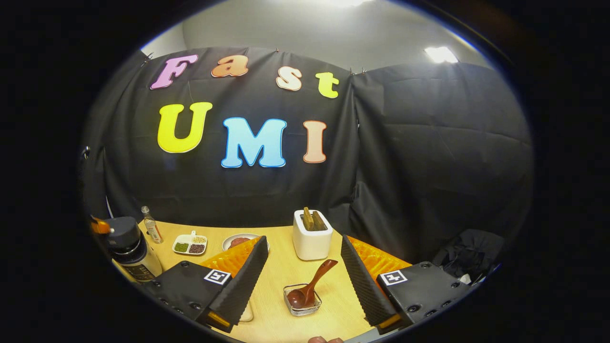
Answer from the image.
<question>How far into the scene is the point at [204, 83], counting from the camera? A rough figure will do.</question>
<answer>The point at [204, 83] sits about 22 in away.</answer>
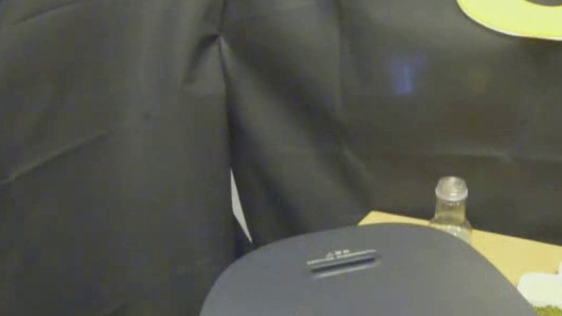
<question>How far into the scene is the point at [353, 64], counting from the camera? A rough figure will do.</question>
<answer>The point at [353, 64] sits about 28 in away.</answer>
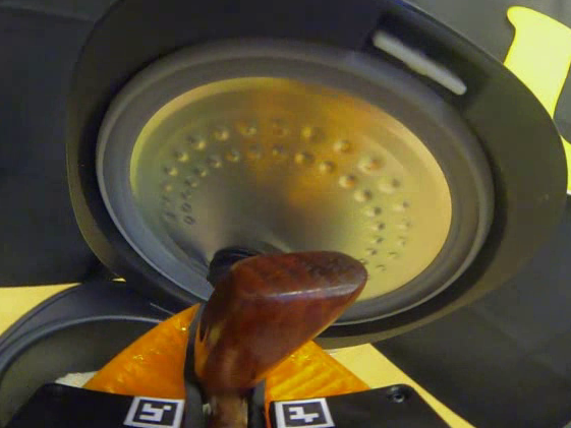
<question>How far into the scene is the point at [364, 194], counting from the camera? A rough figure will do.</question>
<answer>The point at [364, 194] sits about 5 in away.</answer>
